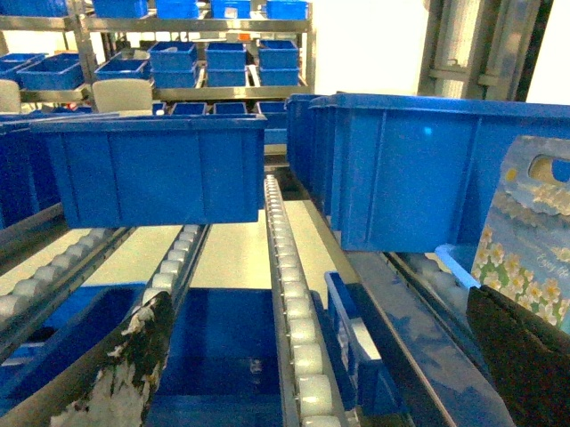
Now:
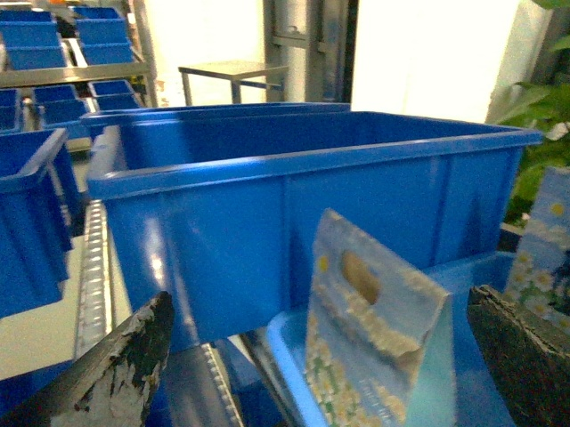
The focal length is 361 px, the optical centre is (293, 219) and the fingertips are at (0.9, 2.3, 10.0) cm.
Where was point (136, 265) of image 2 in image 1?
[350, 165]
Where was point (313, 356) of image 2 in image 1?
[482, 264]
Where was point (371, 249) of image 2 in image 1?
[567, 146]
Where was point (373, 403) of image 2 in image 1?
[551, 268]
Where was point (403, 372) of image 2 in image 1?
out of view
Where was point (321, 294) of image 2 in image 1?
[503, 204]
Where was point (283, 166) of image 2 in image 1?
[479, 108]
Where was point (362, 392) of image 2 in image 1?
[539, 266]
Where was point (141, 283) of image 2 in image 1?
[349, 181]
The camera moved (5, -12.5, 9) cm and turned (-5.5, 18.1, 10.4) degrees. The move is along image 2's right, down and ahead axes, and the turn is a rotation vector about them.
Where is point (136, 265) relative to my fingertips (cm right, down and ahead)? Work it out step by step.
Match in image 1: (350, 165)
Lens distortion: small
Corrected for the turn = (350, 165) rotated by (5.5, -18.1, -10.4) degrees = (221, 129)
Parallax in y = 129 − 265 = -136 px
Pixels from centre = 129 − 219 = -90 px
Depth = (focal length × move down − pixels from centre × move ahead) ÷ parallax = (361 × (-12.5) − (-90) × 9) ÷ (-136) = (-4512.5 − (-810)) ÷ (-136) = -3702.5 ÷ (-136) = 27.2 cm
Right of the camera = (x − centre x) × depth ÷ focal length = (136 − 293) × 27.2 ÷ 361 = -11.8 cm
Down from the camera = (y − centre y) × depth ÷ focal length = (265 − 219) × 27.2 ÷ 361 = 3.5 cm
Offset = (right, down, depth) − fingertips = (-11.8, 3.5, 27.2) − (0.9, 2.3, 10.0) = (-12.7, 1.2, 17.2) cm
Between the fingers? no
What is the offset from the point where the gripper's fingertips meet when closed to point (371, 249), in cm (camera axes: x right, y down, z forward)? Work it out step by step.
Match in image 1: (567, 146)
Lens distortion: small
Corrected for the turn = (567, 146) rotated by (5.5, -18.1, -10.4) degrees = (406, 90)
Parallax in y = 90 − 249 = -159 px
Pixels from centre = 90 − 219 = -129 px
Depth = (focal length × move down − pixels from centre × move ahead) ÷ parallax = (361 × (-12.5) − (-129) × 9) ÷ (-159) = (-4512.5 − (-1161)) ÷ (-159) = -3351.5 ÷ (-159) = 21.1 cm
Right of the camera = (x − centre x) × depth ÷ focal length = (371 − 293) × 21.1 ÷ 361 = 4.6 cm
Down from the camera = (y − centre y) × depth ÷ focal length = (249 − 219) × 21.1 ÷ 361 = 1.8 cm
Offset = (right, down, depth) − fingertips = (4.6, 1.8, 21.1) − (0.9, 2.3, 10.0) = (3.7, -0.5, 11.1) cm
Between the fingers? no
